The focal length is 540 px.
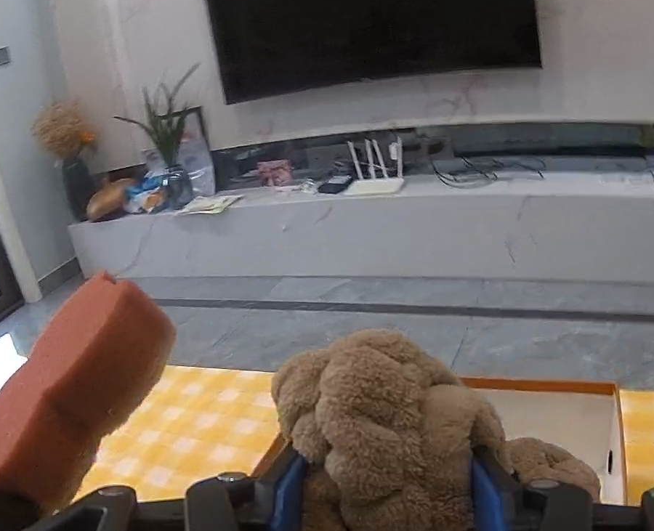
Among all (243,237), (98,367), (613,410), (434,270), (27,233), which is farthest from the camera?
(27,233)

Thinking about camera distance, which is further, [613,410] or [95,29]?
[95,29]

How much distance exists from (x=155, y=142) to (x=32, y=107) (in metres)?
0.902

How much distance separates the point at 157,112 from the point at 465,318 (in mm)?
1667

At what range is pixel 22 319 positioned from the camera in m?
2.446

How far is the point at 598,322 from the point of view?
56.03 inches

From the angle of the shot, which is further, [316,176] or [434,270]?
[316,176]

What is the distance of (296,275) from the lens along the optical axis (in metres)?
2.118

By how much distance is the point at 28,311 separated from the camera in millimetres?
2499

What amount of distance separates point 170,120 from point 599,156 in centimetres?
172.3

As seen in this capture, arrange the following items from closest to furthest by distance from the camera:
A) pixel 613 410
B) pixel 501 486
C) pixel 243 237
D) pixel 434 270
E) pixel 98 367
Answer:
pixel 501 486 → pixel 98 367 → pixel 613 410 → pixel 434 270 → pixel 243 237

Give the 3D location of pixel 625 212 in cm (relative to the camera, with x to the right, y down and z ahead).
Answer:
(91.0, -18.5, 150.1)

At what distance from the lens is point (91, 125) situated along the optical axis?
258.5cm

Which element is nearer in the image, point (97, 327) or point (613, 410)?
point (97, 327)

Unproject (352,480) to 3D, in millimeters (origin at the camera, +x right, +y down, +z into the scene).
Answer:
(5, 47, 113)

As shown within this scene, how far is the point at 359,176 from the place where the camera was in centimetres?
203.8

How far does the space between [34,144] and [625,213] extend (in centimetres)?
270.4

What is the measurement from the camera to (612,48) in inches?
59.88

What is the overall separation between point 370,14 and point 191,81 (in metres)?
0.877

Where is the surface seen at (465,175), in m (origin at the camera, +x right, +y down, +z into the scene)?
(0.480, -0.324, 1.866)

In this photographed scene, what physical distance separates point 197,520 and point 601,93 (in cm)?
189.2

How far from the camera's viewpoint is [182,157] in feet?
7.707

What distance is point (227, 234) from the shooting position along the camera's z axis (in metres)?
2.173
